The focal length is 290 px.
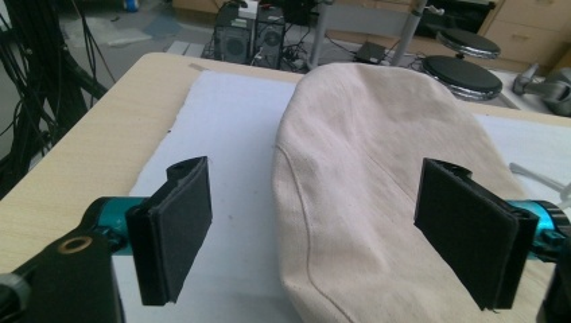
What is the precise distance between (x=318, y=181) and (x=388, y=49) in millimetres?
2637

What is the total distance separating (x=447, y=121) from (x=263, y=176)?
151 millimetres

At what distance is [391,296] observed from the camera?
14.9cm

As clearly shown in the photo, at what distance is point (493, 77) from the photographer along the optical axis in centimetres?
119.9

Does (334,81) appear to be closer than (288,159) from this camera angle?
No

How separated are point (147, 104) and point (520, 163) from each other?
0.425 m

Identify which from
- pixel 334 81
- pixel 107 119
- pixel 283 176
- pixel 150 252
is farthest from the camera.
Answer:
pixel 107 119

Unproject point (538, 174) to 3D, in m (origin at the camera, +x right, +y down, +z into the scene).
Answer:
(0.266, 0.014, 0.305)

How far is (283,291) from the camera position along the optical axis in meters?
0.177

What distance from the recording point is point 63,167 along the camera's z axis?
242 mm

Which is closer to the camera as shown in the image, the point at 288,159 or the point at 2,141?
the point at 288,159

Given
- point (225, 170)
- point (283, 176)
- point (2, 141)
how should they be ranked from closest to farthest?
point (283, 176) < point (225, 170) < point (2, 141)

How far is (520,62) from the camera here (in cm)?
257.1

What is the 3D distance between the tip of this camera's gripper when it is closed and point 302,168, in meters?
0.044

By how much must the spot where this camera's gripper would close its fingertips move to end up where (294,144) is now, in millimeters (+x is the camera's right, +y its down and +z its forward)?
(-5, -17, 50)

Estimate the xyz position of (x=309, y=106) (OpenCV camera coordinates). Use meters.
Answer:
(0.015, -0.035, 0.189)

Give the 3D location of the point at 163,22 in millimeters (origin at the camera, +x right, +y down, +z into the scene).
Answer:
(-913, -1042, 2172)

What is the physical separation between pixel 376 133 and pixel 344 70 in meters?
0.058

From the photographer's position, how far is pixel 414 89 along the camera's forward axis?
23.4cm

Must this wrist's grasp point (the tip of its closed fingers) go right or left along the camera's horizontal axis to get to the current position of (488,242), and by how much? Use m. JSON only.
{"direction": "right", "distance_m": 0.041}

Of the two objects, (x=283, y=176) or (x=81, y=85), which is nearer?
(x=283, y=176)

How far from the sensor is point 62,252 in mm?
59

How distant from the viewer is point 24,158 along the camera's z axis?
0.947 m

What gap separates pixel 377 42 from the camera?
97.47 inches

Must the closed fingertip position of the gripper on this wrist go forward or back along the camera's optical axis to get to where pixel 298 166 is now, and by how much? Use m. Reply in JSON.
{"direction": "forward", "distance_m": 0.044}

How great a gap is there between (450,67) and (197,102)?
47.89 inches

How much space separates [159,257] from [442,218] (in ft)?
0.268
